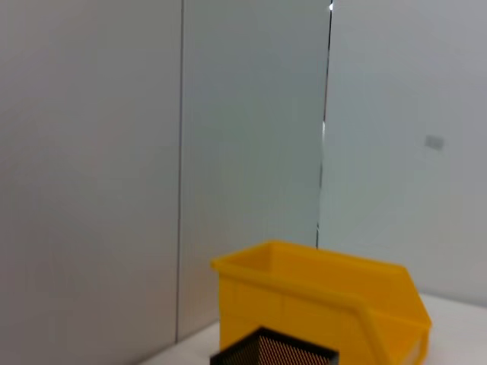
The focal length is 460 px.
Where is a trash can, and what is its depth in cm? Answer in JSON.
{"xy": [319, 303], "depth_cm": 46.5}
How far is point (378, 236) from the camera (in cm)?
86.9
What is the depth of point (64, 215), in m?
0.443
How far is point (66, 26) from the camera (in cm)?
42.4
